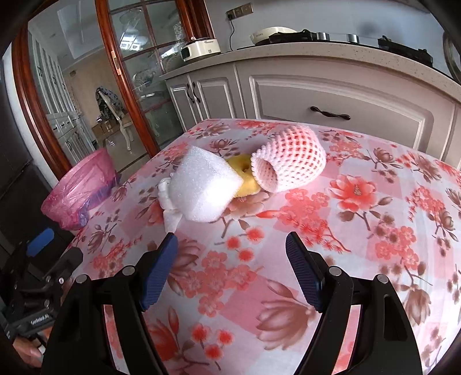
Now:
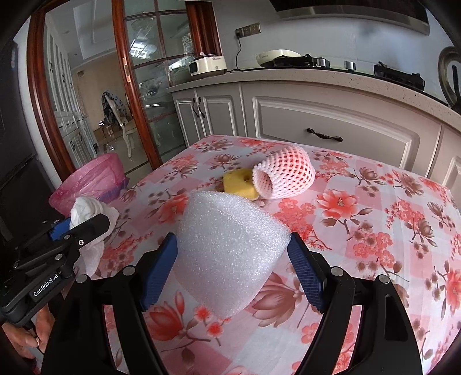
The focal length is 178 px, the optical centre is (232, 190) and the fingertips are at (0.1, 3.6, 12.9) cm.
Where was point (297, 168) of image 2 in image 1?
[305, 151]
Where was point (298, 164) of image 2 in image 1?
[305, 147]
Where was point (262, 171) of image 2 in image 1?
[262, 159]
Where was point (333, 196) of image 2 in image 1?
[348, 183]
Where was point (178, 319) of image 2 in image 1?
[172, 339]
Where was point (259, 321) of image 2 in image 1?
[265, 343]
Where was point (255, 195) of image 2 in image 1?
[256, 188]
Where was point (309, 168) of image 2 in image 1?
[319, 151]
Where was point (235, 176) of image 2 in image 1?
[233, 165]
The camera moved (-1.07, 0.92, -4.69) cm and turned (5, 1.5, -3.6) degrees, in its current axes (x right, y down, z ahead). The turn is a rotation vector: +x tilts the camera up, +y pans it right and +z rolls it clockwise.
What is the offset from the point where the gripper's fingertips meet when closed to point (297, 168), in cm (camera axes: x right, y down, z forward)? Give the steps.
Match in image 1: (305, 151)
Lens distortion: small
Corrected for the turn = (305, 151) rotated by (-5, -1.5, 3.6) degrees = (300, 172)
Disparity in y = 172 − 168 = 4 px, too small to triangulate
Estimated depth ≈ 24.9 cm
Right of the camera ≈ 9.6 cm
Down from the camera ≈ -3.2 cm
From the fingertips = (right, down, depth) − fingertips = (9.6, -3.2, 24.9) − (0.1, 3.6, 12.9) = (9.5, -6.8, 12.0) cm
If I closed now, would that point be between the fingertips? no
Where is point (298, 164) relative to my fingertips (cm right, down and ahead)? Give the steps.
Match in image 1: (305, 147)
Lens distortion: small
Corrected for the turn = (305, 147) rotated by (-5, -1.5, 3.6) degrees = (301, 168)
Disparity in y = 168 − 164 = 4 px, too small to triangulate
Estimated depth ≈ 25.0 cm
Right of the camera ≈ 9.7 cm
Down from the camera ≈ -3.8 cm
From the fingertips = (right, down, depth) − fingertips = (9.7, -3.8, 25.0) − (0.1, 3.6, 12.9) = (9.6, -7.4, 12.1) cm
If I closed now, would that point be between the fingertips? no
